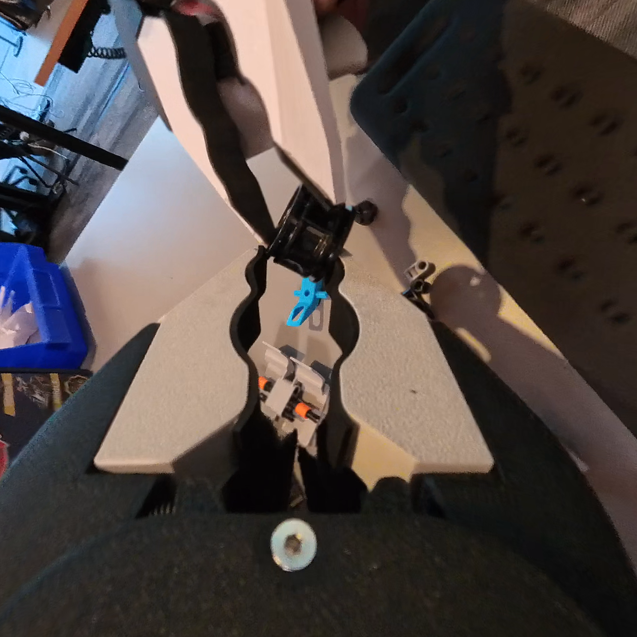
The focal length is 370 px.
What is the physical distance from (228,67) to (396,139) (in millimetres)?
109

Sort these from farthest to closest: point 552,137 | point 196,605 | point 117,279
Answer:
point 117,279, point 552,137, point 196,605

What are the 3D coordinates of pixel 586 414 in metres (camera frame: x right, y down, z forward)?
(0.115, 0.040, 0.173)

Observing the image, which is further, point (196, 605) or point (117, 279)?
point (117, 279)

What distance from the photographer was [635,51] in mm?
777

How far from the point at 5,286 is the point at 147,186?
0.932ft

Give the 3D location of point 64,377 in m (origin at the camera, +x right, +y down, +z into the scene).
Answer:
(-0.284, 0.063, 0.404)

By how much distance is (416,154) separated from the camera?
0.679ft

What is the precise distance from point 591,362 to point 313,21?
0.536 feet

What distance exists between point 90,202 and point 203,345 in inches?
109.13

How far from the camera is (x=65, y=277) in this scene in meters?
0.515

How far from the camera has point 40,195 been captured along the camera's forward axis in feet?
8.512

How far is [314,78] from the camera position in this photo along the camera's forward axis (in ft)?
0.336

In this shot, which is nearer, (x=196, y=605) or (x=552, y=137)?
(x=196, y=605)

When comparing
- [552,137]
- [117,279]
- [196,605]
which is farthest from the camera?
[117,279]

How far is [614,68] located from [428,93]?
8.2cm

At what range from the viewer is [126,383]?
76 millimetres

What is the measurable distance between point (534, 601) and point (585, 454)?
15.3 cm

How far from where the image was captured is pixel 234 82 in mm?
146

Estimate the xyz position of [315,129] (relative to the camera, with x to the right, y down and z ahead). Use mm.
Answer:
(-1, -57, 106)

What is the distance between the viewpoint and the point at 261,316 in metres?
0.288

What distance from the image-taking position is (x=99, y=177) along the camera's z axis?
2248mm
